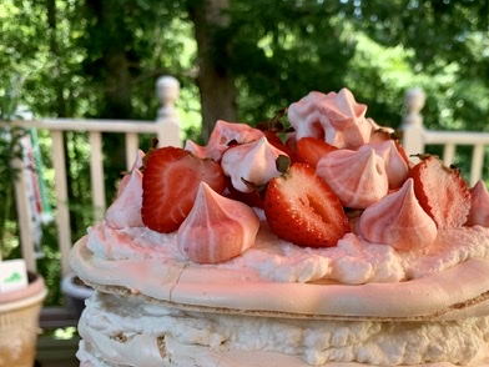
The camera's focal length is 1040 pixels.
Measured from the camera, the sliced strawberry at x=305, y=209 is 45.8cm away.
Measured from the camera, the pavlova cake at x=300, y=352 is 44.7cm away.
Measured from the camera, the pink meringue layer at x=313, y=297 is 43.2cm away.
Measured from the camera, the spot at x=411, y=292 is 43.9cm away.
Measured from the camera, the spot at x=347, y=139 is 52.8cm away.
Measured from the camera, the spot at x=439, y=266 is 45.7cm away.
